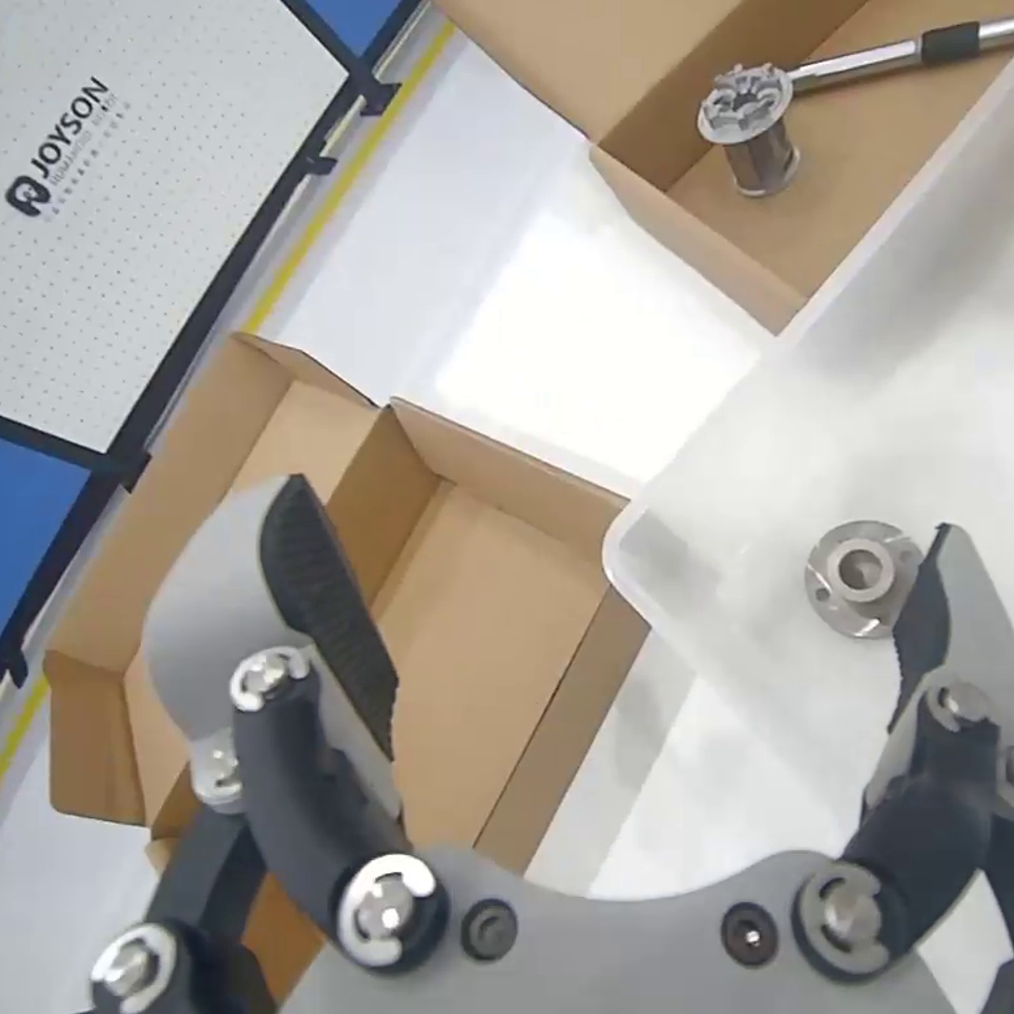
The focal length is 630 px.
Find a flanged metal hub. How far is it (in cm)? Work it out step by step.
Position in the image: (858, 574)
Endpoints: (832, 629), (883, 523)
Size in the image = sqrt((883 - 832)^2 + (629 - 523)^2) = 118 px
True size: about 5.4 cm
Distance from the camera = focal length * true size / size in the image = 630 * 5.4 / 118 = 28.8 cm
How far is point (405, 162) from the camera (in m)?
1.544
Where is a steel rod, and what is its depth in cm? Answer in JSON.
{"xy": [975, 44], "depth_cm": 34.7}
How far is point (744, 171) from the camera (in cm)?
37.9
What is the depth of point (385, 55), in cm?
188.8
